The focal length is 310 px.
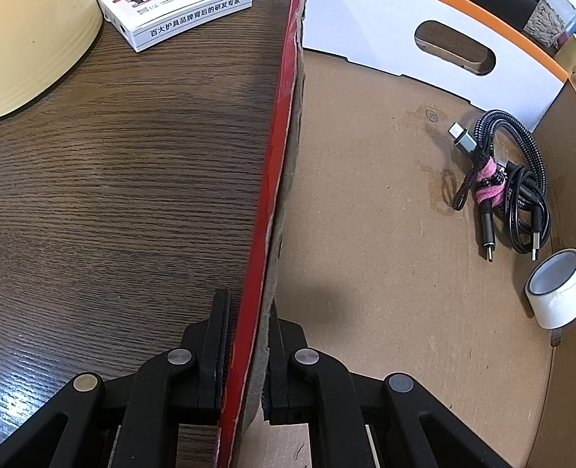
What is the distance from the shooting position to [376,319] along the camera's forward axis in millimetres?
134

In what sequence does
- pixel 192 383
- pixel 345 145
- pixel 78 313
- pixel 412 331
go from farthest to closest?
pixel 345 145 > pixel 412 331 > pixel 78 313 > pixel 192 383

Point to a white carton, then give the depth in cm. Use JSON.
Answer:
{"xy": [171, 6], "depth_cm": 14.8}

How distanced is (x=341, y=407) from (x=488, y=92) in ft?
0.741

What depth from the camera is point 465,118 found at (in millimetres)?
181

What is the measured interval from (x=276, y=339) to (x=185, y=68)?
0.518 feet

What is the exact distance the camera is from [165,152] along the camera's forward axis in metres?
0.141

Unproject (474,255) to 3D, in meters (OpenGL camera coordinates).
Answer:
(0.107, -0.013, -0.152)

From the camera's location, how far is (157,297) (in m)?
0.123

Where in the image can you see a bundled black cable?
(504, 196)

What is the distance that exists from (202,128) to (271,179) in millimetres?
96

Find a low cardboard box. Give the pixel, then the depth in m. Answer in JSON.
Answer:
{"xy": [370, 211], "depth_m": 0.148}

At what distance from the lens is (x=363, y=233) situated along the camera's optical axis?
14.4 centimetres

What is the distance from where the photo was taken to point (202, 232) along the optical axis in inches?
5.26

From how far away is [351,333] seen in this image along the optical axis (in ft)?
0.430

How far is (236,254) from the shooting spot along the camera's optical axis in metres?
0.133

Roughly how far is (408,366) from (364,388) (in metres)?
0.069

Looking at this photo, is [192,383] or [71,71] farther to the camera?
[71,71]

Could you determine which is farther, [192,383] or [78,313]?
[78,313]

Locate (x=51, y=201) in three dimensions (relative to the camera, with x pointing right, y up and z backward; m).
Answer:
(-0.121, 0.016, -0.125)
